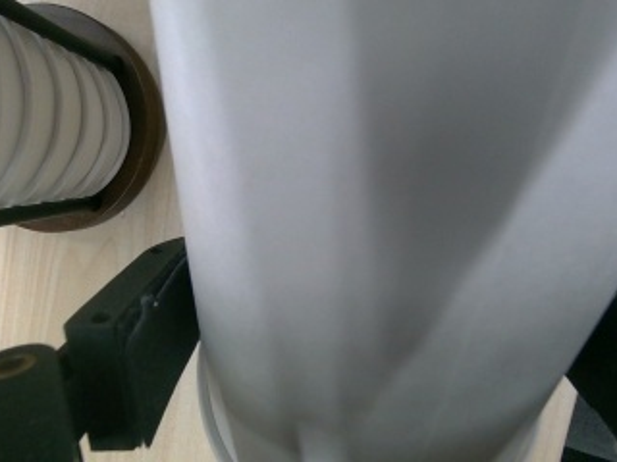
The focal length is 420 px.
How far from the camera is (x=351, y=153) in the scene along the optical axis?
44 mm

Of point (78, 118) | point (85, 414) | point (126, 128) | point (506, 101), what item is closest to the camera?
point (506, 101)

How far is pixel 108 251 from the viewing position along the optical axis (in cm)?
21.5

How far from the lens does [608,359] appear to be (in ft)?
0.21

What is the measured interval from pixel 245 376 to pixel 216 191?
29 millimetres

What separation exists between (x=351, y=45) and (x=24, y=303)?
9.71 inches

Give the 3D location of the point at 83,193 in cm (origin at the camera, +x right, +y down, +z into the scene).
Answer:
(-10.1, -1.7, 19.0)

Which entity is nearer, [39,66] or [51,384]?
[51,384]

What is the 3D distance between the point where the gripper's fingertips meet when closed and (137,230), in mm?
142

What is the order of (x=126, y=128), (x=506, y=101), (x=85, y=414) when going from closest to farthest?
(x=506, y=101)
(x=85, y=414)
(x=126, y=128)

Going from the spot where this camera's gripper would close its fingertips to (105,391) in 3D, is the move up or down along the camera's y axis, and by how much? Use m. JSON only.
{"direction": "down", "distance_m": 0.018}

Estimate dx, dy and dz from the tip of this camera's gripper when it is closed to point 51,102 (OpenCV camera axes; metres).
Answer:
(-0.107, -0.053, 0.040)

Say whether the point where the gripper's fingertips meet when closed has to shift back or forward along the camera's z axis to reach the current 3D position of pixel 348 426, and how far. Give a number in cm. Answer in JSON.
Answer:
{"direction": "back", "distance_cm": 5.1}

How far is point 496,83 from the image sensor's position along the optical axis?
39 millimetres

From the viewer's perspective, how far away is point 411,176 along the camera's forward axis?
0.04 meters

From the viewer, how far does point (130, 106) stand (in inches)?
7.69

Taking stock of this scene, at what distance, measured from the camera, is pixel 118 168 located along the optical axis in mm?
198

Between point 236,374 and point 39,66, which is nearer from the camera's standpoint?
point 236,374

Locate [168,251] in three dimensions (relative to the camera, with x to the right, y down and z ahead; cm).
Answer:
(-2.7, 0.4, 8.3)

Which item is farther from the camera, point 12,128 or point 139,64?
point 139,64

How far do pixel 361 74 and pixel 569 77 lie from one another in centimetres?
2.0

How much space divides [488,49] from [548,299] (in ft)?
0.11

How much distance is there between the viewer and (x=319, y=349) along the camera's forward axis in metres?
0.06

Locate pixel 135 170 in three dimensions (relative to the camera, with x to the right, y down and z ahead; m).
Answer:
(-0.081, -0.029, 0.200)

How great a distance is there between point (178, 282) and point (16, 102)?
107mm

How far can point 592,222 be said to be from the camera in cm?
4.7

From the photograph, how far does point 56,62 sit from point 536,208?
0.17 metres
